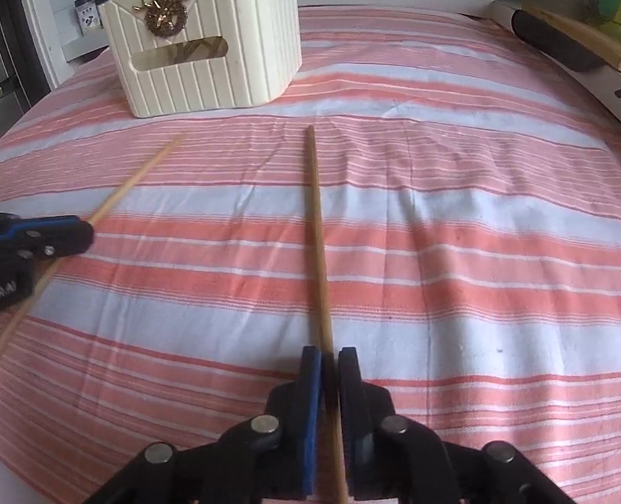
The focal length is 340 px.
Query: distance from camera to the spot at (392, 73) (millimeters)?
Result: 294 millimeters
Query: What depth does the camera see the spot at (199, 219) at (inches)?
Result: 7.3 inches
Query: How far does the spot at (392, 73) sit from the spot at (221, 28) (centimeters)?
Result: 16.6 centimeters
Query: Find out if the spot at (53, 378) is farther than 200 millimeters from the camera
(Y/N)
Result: N
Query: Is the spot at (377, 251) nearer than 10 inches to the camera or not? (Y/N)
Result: Y
